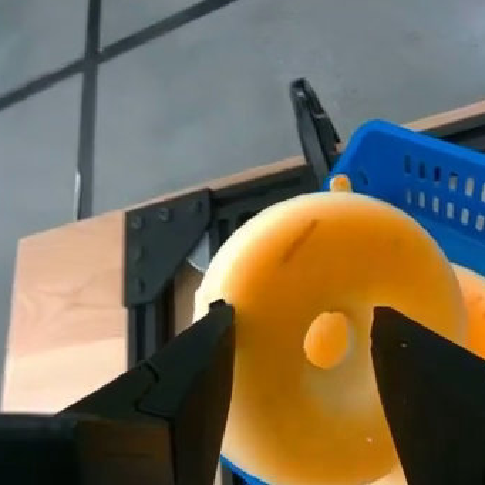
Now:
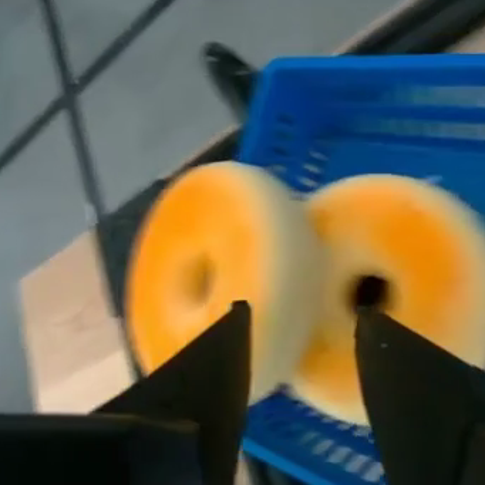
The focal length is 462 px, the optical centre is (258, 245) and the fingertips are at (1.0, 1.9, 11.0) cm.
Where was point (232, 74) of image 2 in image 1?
[314, 116]
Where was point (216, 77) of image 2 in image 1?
[297, 113]
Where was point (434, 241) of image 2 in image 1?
out of view
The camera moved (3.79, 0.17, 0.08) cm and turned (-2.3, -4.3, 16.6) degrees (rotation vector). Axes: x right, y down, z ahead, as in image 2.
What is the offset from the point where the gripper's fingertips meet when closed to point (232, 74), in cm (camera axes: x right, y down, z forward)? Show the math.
In image 1: (314, 116)
Lens distortion: small
Without the rotation = (314, 116) rotated by (2.3, 4.3, -16.6) degrees = (307, 79)
Disparity in x = 307 - 232 = 75 px
Pixels from centre = 307 - 258 = 49 px
Depth = (focal length × move right - pixels from centre × move ahead) / disparity = (462 × 3.79 - 49 × 0.08) / 75 = (1750.98 - 3.92) / 75 = 1747.06 / 75 = 23.3 cm
Right of the camera = (x - centre x) × depth / focal length = (232 - 258) × 23.3 / 462 = -1.3 cm
Down from the camera = (y - centre y) × depth / focal length = (74 - 245) × 23.3 / 462 = -8.6 cm
Offset = (right, down, depth) - fingertips = (-1.3, -8.6, 23.3) - (1.0, 1.9, 11.0) = (-2.3, -10.5, 12.3) cm
If I closed now, would that point be between the fingertips? no
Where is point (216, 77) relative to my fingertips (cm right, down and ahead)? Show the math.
In image 1: (297, 113)
Lens distortion: small
Without the rotation = (297, 113) rotated by (2.3, 4.3, -16.6) degrees = (289, 81)
Disparity in x = 289 - 216 = 73 px
Pixels from centre = 289 - 258 = 31 px
Depth = (focal length × move right - pixels from centre × move ahead) / disparity = (462 × 3.79 - 31 × 0.08) / 73 = (1750.98 - 2.48) / 73 = 1748.5 / 73 = 24.0 cm
Right of the camera = (x - centre x) × depth / focal length = (216 - 258) × 24.0 / 462 = -2.2 cm
Down from the camera = (y - centre y) × depth / focal length = (77 - 245) × 24.0 / 462 = -8.7 cm
Offset = (right, down, depth) - fingertips = (-2.2, -8.7, 24.0) - (1.0, 1.9, 11.0) = (-3.2, -10.6, 13.0) cm
If I closed now, would that point be between the fingertips? no
